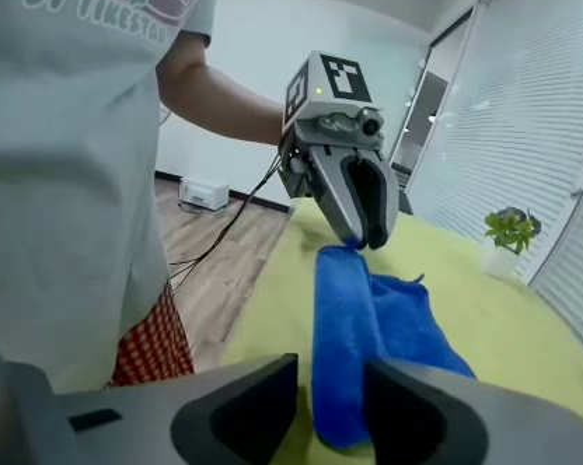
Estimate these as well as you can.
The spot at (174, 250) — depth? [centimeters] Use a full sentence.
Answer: In this image, the depth of the spot at (174, 250) is roughly 153.5 centimeters.
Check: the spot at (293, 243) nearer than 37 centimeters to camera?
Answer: Yes.
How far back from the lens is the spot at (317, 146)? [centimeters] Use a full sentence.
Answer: Along the camera's viewing axis, the spot at (317, 146) is 19.1 centimeters out.
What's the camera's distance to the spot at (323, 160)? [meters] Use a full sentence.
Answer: Along the camera's viewing axis, the spot at (323, 160) is 0.185 meters out.
